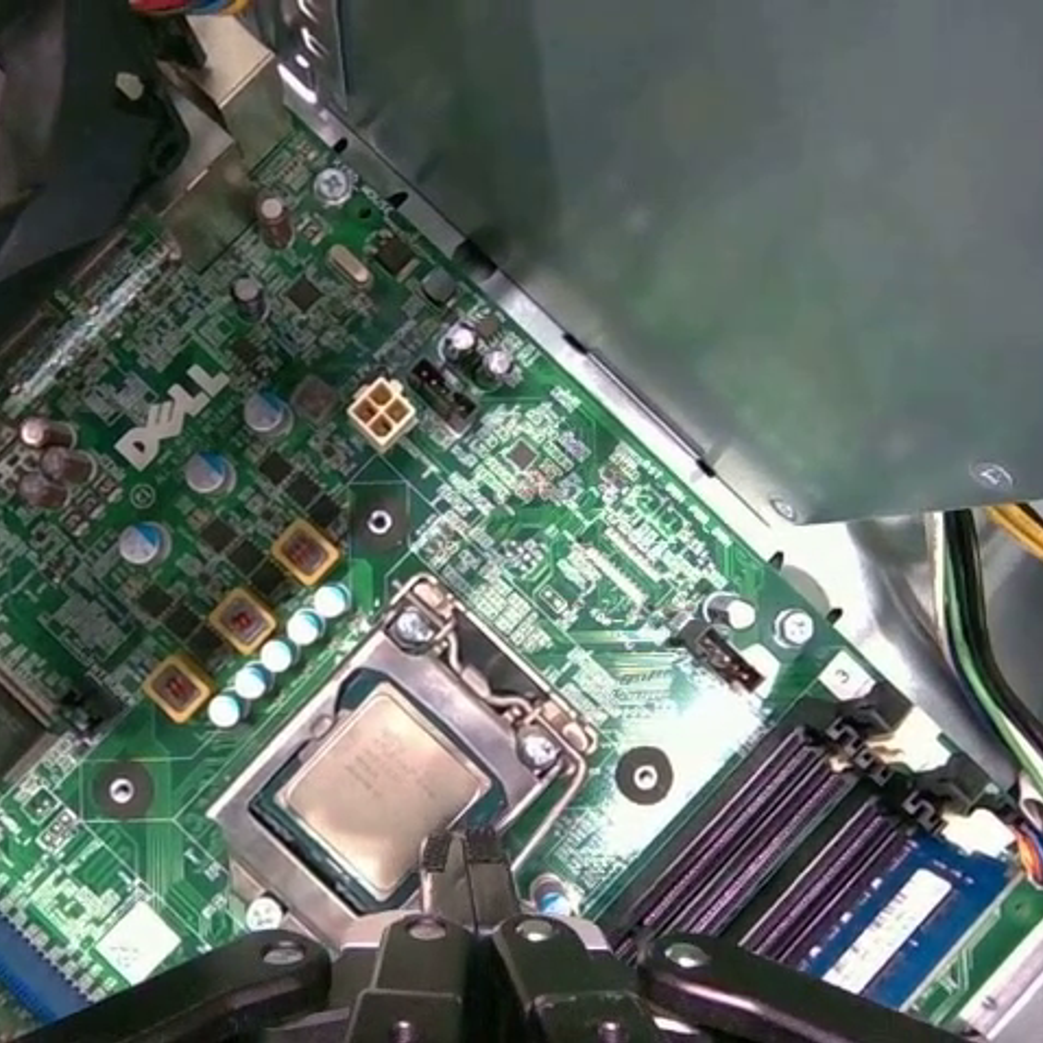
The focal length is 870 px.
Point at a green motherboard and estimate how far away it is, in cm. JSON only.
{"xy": [25, 677], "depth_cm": 17.5}
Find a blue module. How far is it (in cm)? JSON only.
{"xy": [937, 893], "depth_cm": 15.4}
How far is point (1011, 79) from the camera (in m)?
0.07
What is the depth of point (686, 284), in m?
0.13
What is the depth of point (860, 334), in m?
0.11
